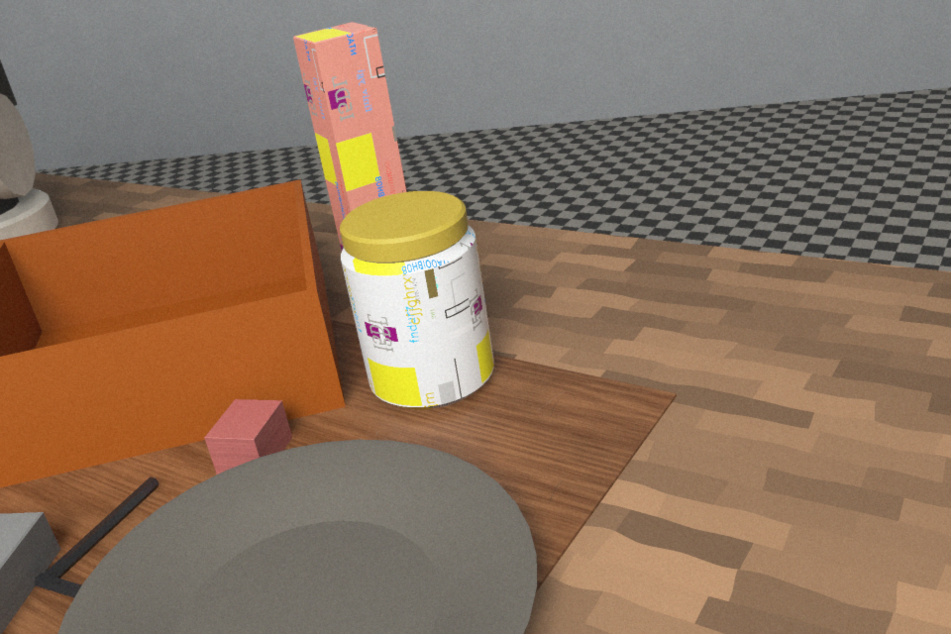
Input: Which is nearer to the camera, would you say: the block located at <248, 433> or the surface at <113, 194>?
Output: the block located at <248, 433>
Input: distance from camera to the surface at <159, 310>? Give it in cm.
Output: 72.4 cm
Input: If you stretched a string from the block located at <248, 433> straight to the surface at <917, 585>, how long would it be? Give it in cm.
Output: 34.3 cm
